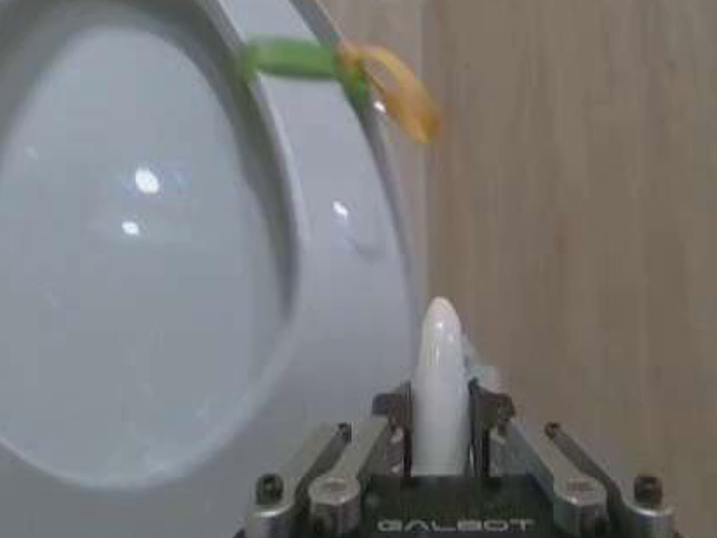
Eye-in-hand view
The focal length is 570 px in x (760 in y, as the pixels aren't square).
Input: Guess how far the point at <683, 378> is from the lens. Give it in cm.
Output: around 52.7 cm
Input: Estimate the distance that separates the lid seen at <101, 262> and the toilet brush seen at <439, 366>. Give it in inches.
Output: around 11.1 in
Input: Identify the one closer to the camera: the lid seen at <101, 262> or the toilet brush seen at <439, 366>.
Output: the toilet brush
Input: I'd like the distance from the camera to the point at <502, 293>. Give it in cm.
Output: around 75.9 cm
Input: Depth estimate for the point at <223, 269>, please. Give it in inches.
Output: around 16.8 in
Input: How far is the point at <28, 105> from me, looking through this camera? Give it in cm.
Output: around 40.4 cm
